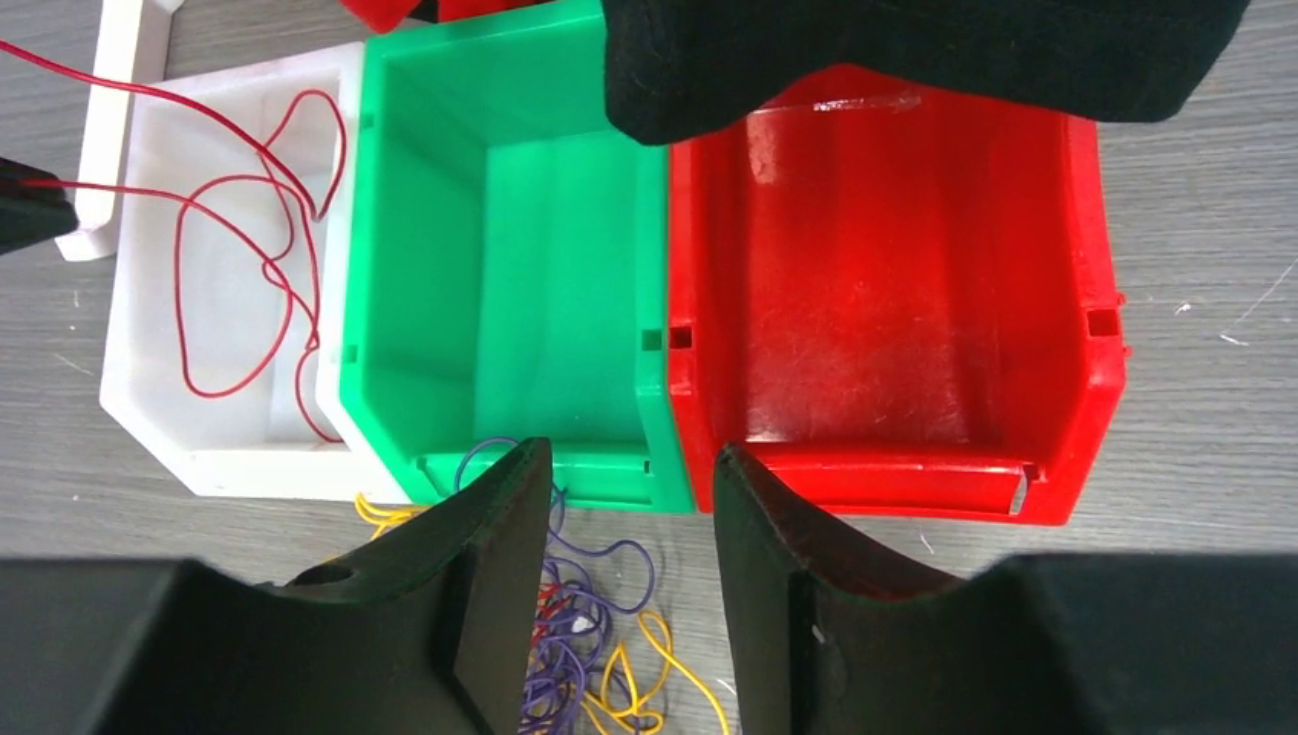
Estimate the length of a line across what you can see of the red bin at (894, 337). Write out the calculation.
True size ≈ 12.0 cm
Opposite edges: (670, 284), (1121, 302)
Size in pixels = √((1121 - 670)² + (302 - 284)²) = 451 px
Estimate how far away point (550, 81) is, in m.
0.269
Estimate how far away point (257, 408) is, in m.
0.340
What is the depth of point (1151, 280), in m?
0.236
